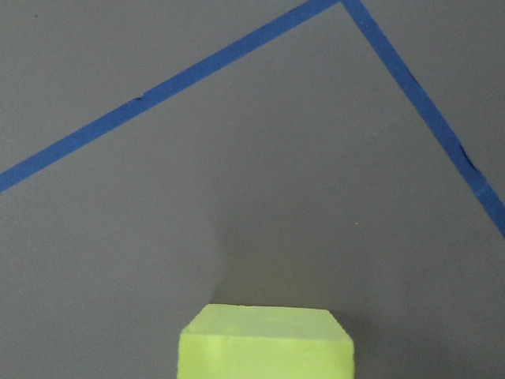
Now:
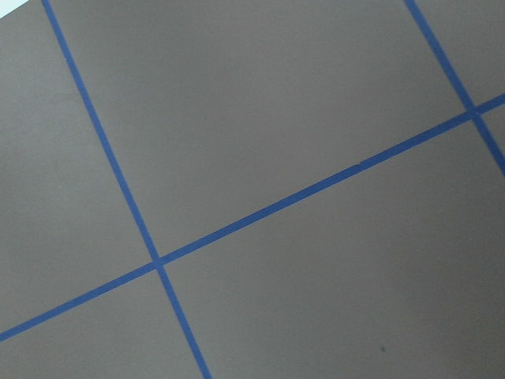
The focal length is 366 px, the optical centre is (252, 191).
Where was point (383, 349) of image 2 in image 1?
out of view
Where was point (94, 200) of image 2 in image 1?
out of view
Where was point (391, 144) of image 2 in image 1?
[201, 56]
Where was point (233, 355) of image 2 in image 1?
out of view
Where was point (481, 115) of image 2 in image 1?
out of view
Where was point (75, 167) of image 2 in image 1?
out of view
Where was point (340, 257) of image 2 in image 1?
[111, 289]
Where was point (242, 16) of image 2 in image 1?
out of view
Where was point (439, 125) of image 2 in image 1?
[283, 18]
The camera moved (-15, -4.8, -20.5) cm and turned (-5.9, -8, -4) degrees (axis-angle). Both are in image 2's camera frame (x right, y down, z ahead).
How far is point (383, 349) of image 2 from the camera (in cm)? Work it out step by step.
Match in image 1: out of view, so can't triangulate
Estimated depth ≈ 40.5 cm
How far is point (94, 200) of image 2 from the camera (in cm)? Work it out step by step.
Match in image 1: out of view, so can't triangulate
Estimated depth ≈ 47.4 cm
